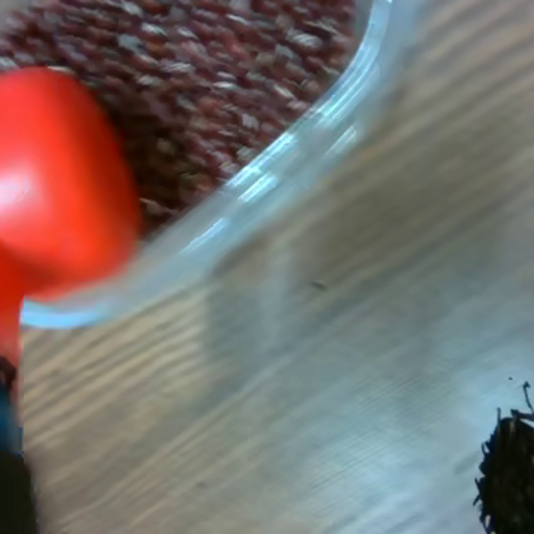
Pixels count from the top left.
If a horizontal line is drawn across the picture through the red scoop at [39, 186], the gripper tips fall below it.
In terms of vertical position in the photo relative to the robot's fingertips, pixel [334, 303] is further up.
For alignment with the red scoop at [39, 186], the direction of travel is left.
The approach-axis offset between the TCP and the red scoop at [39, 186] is 0.059m.
